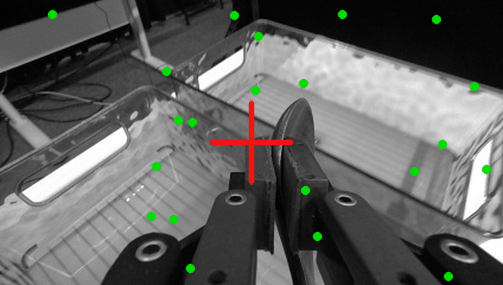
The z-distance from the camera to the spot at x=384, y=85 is 0.3 m.
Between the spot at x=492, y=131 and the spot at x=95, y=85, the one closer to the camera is the spot at x=492, y=131.
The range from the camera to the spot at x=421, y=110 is 0.3 m.
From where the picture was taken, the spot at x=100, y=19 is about 1.4 m away.
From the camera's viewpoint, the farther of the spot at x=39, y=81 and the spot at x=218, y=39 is the spot at x=218, y=39.
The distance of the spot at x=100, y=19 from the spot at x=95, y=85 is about 0.4 m.
